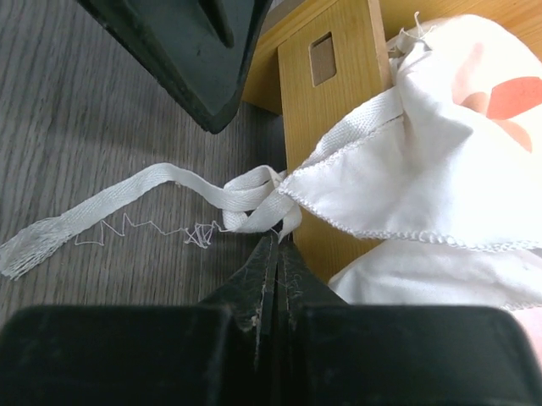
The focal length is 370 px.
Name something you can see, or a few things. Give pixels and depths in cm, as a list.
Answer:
- knot (257,199): 14.3 cm

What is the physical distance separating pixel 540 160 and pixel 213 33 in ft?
0.426

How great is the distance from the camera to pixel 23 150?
13.7 centimetres

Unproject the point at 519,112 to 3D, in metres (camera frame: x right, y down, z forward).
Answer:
(0.100, -0.037, 0.142)

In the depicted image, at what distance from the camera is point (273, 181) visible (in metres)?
0.143

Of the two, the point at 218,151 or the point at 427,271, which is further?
the point at 218,151

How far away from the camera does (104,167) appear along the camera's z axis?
157mm

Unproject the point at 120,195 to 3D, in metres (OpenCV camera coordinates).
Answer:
(-0.064, -0.003, 0.157)

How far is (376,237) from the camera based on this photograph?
94 mm

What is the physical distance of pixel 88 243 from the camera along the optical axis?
0.145 meters

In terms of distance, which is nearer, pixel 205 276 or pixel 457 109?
pixel 457 109

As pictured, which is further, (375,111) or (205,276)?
(205,276)

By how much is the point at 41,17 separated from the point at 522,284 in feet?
0.639

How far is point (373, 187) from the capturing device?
10.9cm

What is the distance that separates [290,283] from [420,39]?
0.106m

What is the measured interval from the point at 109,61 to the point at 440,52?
0.465 ft

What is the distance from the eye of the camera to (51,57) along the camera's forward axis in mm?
152

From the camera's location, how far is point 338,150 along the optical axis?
11.9 centimetres
